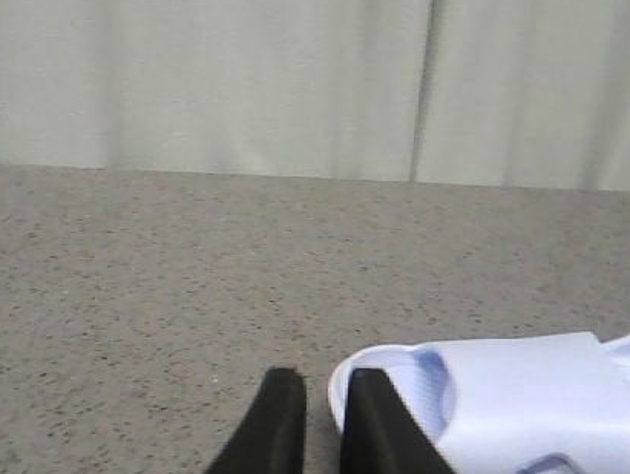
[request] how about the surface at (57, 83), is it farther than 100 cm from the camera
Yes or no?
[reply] no
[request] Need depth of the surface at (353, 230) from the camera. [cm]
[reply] The surface at (353, 230) sits about 55.9 cm away.
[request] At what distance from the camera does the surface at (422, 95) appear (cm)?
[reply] Looks like 63.7 cm.
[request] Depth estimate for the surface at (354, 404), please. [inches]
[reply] About 3.9 in from the camera.
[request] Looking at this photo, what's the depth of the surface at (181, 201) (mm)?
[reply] I'd say 564 mm.
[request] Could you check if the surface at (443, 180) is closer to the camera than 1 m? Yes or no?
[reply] yes
